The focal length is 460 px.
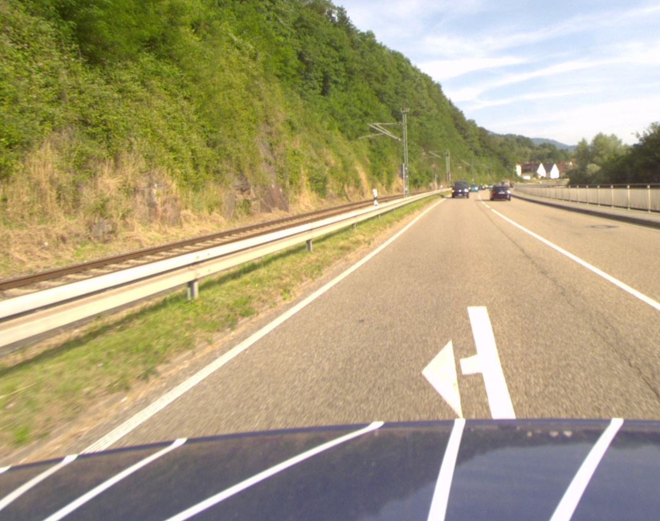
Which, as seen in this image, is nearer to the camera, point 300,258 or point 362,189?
point 300,258

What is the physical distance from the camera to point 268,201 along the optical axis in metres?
29.9

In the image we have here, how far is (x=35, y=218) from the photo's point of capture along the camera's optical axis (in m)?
14.6

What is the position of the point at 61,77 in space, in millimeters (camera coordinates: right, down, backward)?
(-7857, -5728, -16355)

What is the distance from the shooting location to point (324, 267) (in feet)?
30.0

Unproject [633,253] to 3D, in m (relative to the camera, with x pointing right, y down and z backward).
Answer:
(6.57, -0.01, -8.96)

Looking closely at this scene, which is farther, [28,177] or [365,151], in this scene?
[365,151]

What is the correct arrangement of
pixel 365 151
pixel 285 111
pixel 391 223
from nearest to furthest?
1. pixel 391 223
2. pixel 285 111
3. pixel 365 151

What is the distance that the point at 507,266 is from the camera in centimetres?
882

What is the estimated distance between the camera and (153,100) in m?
21.2

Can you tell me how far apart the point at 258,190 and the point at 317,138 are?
1935cm

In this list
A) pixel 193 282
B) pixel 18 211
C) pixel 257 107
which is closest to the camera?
pixel 193 282

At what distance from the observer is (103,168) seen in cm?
1791

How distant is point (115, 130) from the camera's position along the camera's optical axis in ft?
59.3

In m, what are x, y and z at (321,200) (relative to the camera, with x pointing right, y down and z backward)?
(-0.38, -5.10, -40.63)

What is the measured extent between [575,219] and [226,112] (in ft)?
60.9

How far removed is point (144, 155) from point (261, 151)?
1168cm

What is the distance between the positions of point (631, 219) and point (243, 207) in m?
19.7

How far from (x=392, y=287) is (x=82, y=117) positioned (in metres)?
13.3

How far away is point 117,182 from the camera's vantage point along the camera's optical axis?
58.5ft

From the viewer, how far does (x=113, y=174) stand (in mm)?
18120

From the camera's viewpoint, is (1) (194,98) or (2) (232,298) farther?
(1) (194,98)

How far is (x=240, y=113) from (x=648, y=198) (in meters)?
23.0
